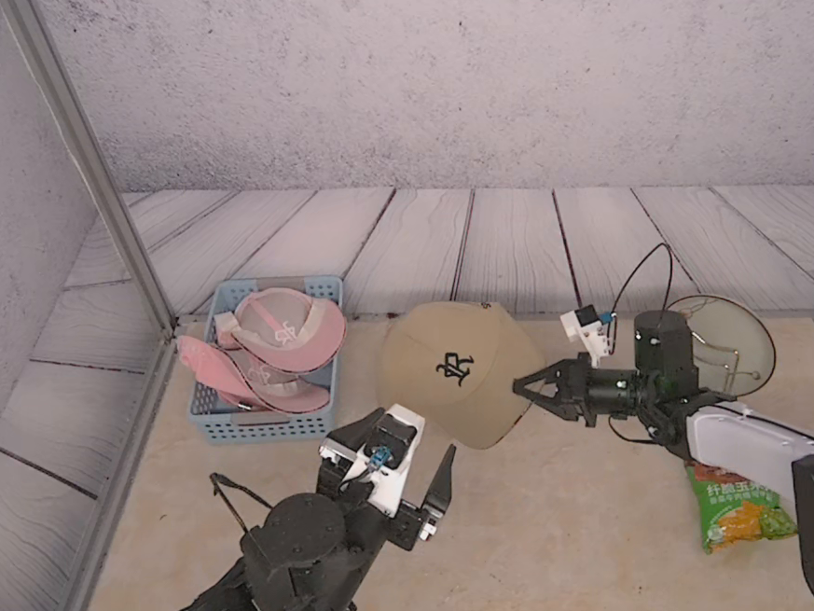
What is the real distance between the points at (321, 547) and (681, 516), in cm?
64.8
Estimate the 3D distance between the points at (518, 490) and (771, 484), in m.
0.438
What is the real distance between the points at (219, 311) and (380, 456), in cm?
73.7
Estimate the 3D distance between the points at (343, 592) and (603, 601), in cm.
46.3
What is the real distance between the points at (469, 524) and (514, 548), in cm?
7.1
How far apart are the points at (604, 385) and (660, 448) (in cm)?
10.5
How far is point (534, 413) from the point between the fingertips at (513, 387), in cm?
4.3
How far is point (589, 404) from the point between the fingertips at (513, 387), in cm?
10.5
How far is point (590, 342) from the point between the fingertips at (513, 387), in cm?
11.2
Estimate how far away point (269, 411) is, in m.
0.947
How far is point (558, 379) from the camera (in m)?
0.870
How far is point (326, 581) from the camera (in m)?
0.511
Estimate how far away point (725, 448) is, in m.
0.676
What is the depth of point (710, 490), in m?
0.968
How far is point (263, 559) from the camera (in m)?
0.480
